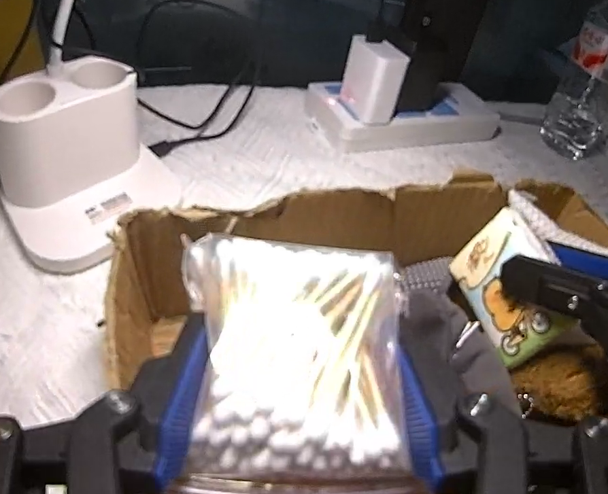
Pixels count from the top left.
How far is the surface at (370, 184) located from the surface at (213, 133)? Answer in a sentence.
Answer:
The Euclidean distance from the surface at (370, 184) to the surface at (213, 133) measures 12.2 cm.
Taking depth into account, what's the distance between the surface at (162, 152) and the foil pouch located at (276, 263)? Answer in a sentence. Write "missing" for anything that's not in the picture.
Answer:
missing
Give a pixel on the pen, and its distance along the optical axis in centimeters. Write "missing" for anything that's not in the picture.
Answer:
missing
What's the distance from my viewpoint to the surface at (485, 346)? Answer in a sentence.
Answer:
The depth of the surface at (485, 346) is 17.3 cm.
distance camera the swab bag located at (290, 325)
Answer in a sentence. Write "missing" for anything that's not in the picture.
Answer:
The camera depth at the swab bag located at (290, 325) is 11.2 cm.
